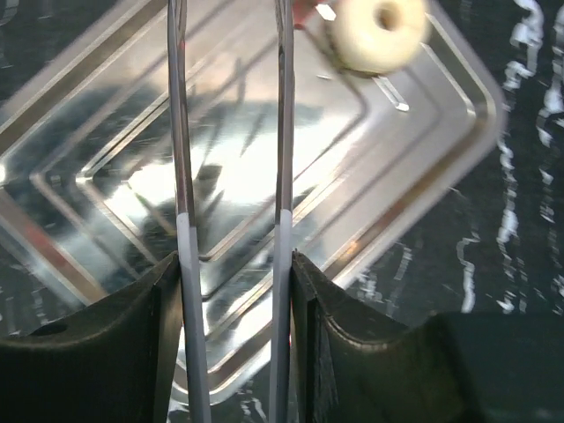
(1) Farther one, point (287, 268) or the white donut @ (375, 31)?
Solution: The white donut @ (375, 31).
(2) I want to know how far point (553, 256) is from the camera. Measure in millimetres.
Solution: Approximately 347 millimetres.
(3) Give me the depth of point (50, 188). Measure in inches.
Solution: Approximately 10 inches.
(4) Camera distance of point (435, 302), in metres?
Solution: Approximately 0.33 metres.
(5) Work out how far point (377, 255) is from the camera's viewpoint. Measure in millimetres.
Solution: Approximately 305 millimetres.
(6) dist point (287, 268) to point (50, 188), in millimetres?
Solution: Approximately 211 millimetres.
